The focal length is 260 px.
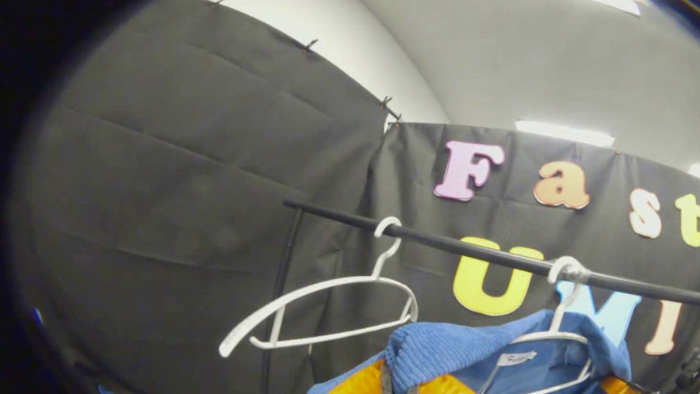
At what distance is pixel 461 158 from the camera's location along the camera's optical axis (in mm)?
1124

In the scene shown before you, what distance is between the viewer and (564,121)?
6.935 feet

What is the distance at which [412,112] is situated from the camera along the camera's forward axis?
2.39 meters

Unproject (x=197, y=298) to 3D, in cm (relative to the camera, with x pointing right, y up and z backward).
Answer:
(-54.4, -36.3, -69.0)

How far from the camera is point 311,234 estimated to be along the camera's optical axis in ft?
3.41

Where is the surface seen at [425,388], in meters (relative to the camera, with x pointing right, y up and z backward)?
(0.029, -0.093, -0.076)

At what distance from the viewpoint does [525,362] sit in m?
0.14

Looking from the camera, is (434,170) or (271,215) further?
(434,170)

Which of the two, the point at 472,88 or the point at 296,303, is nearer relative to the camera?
the point at 296,303

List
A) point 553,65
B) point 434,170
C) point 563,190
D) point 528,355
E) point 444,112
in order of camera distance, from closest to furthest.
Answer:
1. point 528,355
2. point 563,190
3. point 434,170
4. point 553,65
5. point 444,112

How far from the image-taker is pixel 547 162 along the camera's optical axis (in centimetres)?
89.7

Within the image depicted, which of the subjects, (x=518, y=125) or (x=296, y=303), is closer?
(x=296, y=303)

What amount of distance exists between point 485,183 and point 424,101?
198.8 cm

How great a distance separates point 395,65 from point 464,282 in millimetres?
2244

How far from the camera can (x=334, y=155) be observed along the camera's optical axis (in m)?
1.17

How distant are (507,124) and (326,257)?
316.5cm

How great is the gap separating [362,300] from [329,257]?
25.6cm

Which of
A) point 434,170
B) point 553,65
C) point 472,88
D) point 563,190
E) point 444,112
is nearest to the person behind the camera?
point 563,190

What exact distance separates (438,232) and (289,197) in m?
0.65

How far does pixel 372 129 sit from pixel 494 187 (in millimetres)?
738

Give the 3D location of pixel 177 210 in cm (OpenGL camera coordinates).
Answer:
(-56.7, -2.7, -68.6)

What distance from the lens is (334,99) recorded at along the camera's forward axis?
1184mm

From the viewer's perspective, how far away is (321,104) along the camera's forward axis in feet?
3.70
